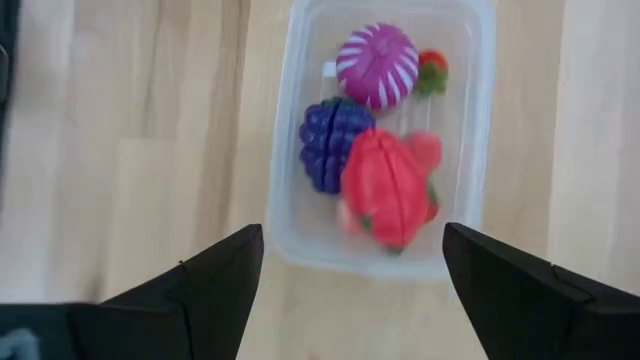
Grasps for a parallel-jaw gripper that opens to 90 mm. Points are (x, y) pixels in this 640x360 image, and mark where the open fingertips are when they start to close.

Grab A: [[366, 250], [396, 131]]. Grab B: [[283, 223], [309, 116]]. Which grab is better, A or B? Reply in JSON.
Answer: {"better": "A", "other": "finger_hits_object"}

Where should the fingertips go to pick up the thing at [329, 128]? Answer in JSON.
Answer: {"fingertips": [[323, 208], [396, 127]]}

